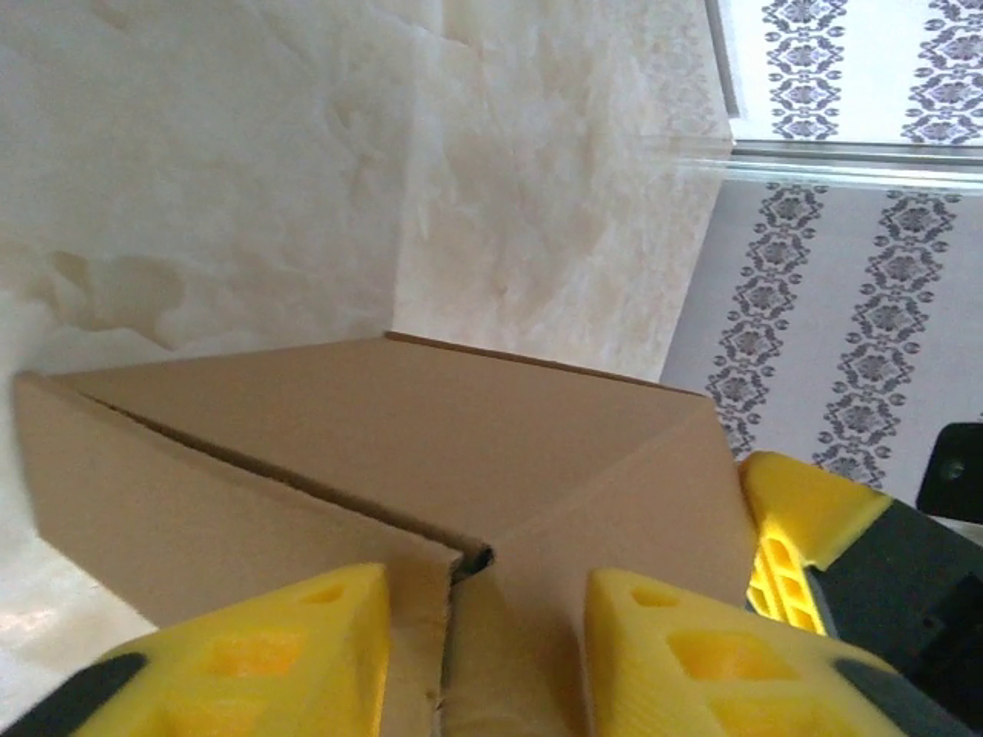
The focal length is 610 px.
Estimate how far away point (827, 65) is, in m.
0.608
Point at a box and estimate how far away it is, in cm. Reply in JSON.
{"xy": [206, 482], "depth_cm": 12.2}
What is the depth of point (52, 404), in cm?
15.7
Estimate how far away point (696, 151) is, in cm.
61.3
